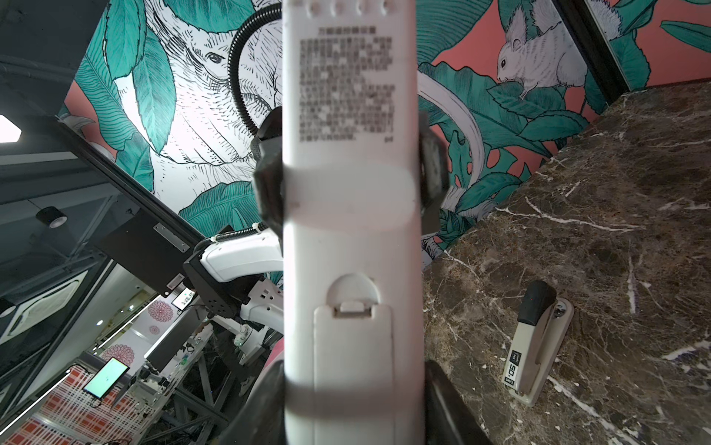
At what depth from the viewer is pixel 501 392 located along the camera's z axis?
1.171ft

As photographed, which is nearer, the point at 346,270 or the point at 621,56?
the point at 346,270

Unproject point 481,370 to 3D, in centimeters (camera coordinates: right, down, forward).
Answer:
(20.6, 20.9, 39.9)

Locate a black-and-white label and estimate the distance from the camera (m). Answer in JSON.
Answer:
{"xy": [516, 358], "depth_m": 0.332}

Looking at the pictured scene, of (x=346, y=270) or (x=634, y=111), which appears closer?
(x=346, y=270)

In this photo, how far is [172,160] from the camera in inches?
25.66

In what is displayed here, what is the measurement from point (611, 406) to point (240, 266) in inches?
18.28

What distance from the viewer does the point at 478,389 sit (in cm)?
38.5

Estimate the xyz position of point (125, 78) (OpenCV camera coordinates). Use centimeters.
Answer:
(-53.4, -33.6, 58.6)

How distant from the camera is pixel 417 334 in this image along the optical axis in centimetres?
7.8

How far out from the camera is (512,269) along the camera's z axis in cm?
48.2

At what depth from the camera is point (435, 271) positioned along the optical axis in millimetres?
653

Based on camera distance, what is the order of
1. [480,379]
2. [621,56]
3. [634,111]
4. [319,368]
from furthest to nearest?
[621,56]
[634,111]
[480,379]
[319,368]

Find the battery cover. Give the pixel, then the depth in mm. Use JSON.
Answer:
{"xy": [352, 347], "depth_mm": 76}

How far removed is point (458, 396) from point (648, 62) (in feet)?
2.70

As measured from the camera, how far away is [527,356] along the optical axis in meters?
0.32

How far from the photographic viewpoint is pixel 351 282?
7.8 cm

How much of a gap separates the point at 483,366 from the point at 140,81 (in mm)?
909

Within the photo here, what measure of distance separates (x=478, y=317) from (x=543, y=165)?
0.40 meters
